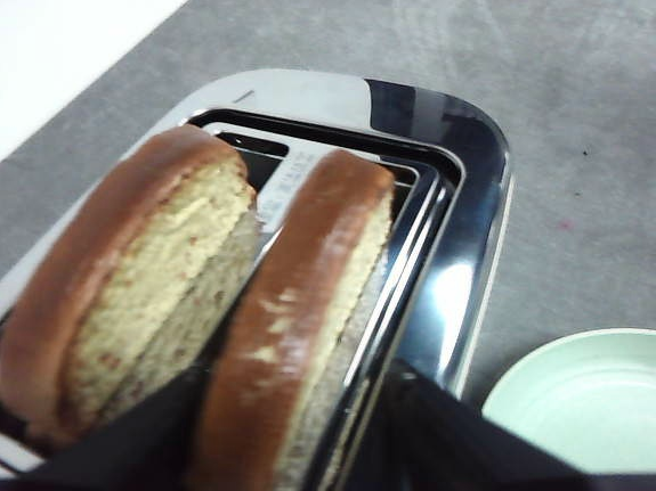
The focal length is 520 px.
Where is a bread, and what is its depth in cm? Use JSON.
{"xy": [116, 278], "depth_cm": 13.7}
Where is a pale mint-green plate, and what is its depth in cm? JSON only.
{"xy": [578, 397], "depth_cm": 30.9}
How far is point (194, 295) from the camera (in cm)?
17.1
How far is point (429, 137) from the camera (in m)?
0.206
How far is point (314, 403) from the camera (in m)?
0.133
